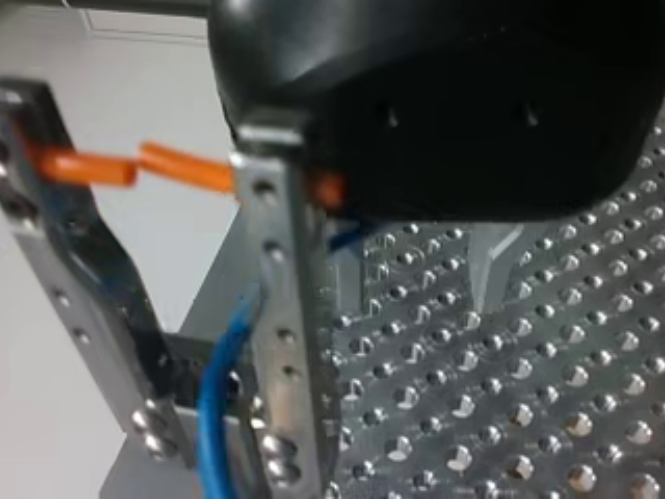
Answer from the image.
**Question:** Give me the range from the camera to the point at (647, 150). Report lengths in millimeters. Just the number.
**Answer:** 322

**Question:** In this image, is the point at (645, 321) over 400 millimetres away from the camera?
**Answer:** Nope

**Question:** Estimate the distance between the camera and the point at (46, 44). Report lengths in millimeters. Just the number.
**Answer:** 1821

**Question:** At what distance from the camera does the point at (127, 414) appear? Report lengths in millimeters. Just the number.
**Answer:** 91

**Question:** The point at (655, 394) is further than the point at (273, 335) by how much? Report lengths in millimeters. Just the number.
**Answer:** 149

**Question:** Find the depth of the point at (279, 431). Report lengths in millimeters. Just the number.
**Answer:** 85

